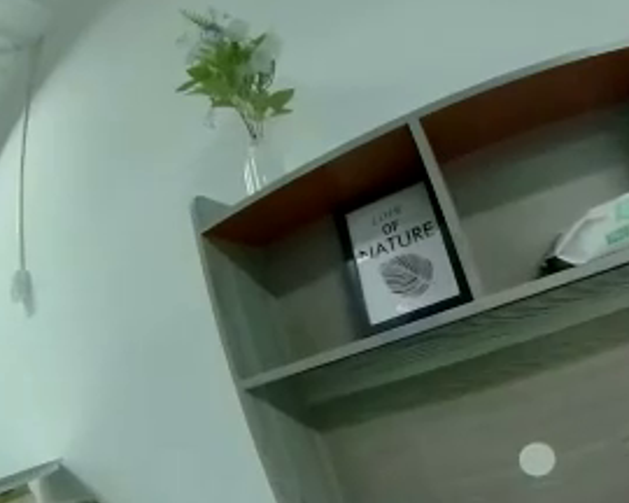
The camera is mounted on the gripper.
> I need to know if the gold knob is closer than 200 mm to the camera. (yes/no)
Not in this picture.
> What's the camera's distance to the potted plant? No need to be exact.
510 mm.
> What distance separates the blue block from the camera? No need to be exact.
Can't see any blue block.
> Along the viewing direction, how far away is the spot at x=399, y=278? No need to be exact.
444 mm.
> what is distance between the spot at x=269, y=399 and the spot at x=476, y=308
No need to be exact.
302 mm.
